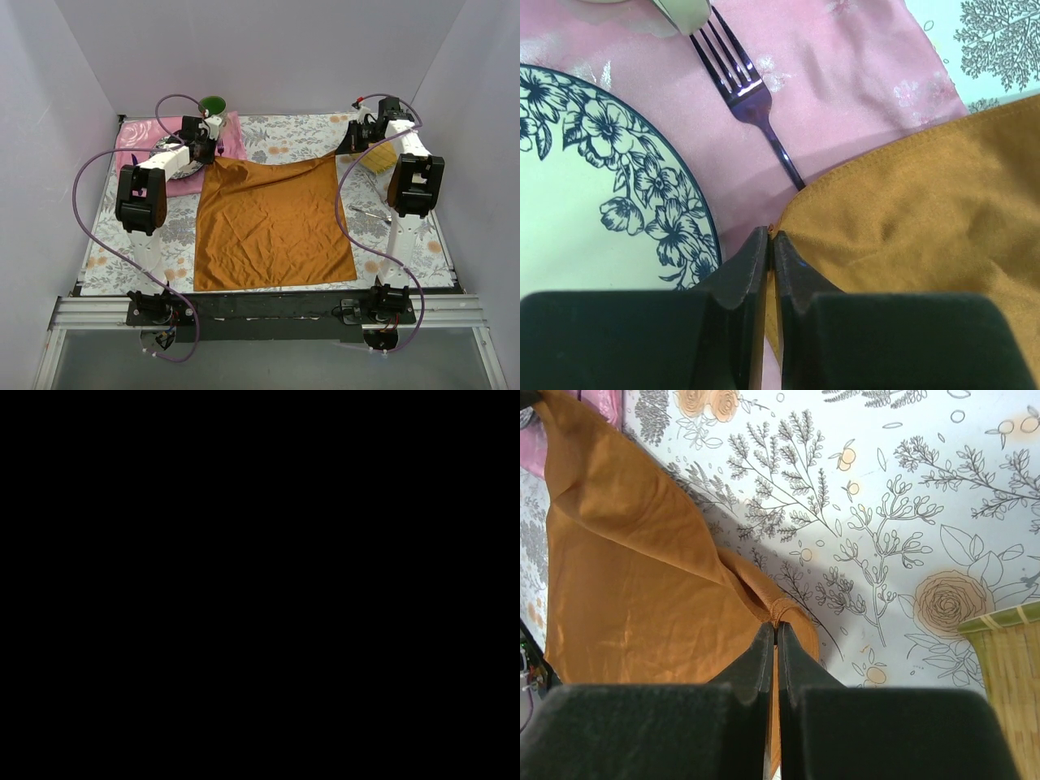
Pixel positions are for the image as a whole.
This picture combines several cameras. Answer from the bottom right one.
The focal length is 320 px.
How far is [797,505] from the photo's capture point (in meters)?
0.225

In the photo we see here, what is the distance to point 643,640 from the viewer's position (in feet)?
1.228

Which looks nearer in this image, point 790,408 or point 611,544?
point 790,408

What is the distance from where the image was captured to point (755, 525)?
250 mm

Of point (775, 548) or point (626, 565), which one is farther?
point (626, 565)

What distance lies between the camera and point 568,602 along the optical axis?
486 mm

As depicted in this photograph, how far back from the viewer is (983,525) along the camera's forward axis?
16.1cm

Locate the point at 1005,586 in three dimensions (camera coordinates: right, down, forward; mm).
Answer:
(114, -1, 160)

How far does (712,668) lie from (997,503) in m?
0.258

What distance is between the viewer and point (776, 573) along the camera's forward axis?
0.804 feet

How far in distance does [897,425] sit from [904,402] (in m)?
0.012

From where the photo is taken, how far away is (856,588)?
0.208 meters

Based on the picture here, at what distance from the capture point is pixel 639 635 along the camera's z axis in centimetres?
37.8

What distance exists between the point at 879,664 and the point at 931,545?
8.2cm

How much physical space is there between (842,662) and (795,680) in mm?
149

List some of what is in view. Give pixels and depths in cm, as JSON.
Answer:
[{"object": "floral sheet", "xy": [885, 511], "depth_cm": 18.9}]

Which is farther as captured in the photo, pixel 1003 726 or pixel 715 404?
pixel 715 404

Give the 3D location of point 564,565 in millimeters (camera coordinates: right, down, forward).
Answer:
(-323, -35, 473)
